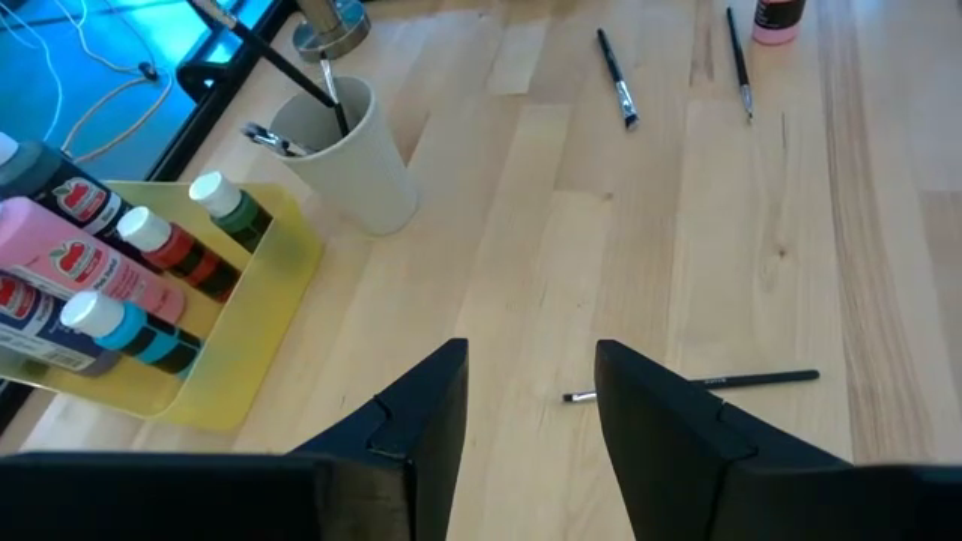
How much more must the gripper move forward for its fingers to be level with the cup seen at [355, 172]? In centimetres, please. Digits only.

24.4

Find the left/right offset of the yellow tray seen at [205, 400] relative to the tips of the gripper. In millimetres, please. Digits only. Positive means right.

-195

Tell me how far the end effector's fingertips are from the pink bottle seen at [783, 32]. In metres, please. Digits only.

0.422

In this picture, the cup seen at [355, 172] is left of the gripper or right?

left

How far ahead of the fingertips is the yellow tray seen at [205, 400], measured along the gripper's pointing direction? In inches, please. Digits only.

6.8

